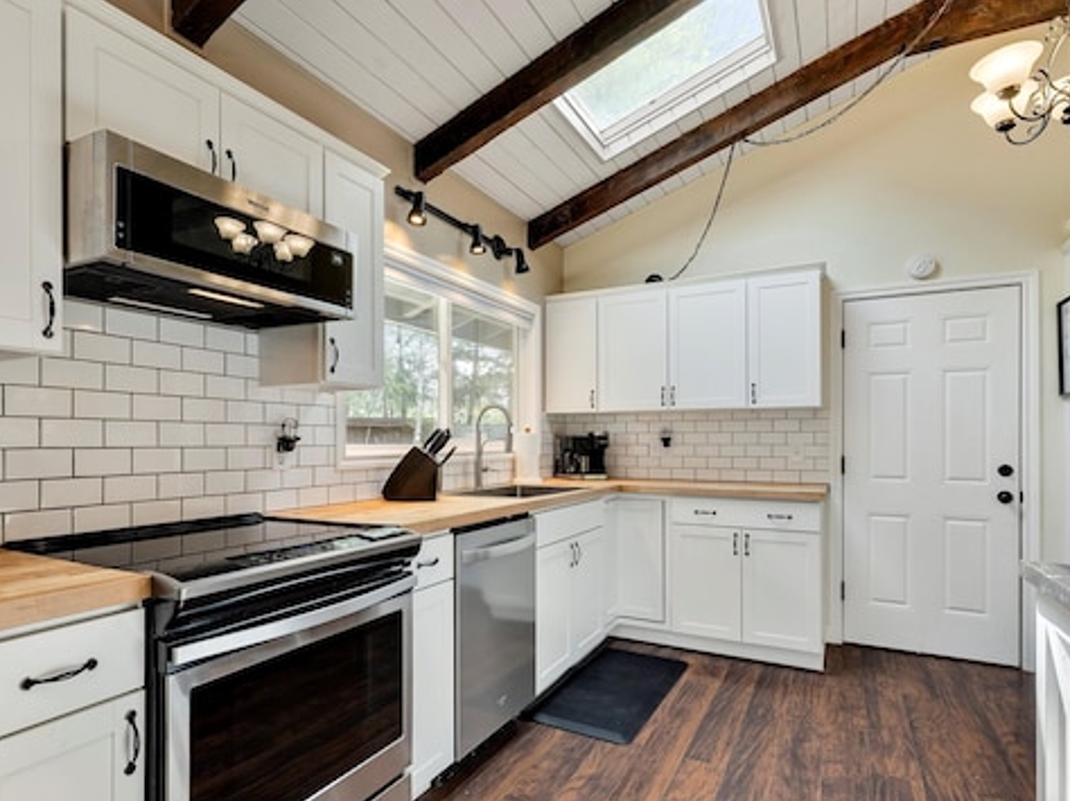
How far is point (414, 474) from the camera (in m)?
2.721
